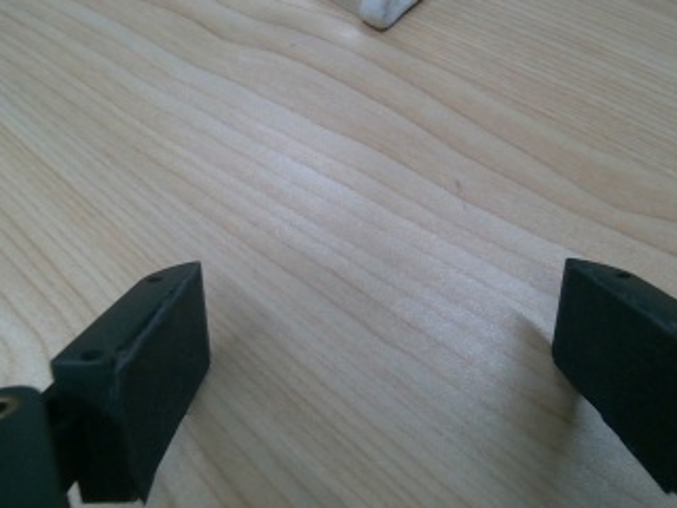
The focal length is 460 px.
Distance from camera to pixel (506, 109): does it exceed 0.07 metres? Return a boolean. true
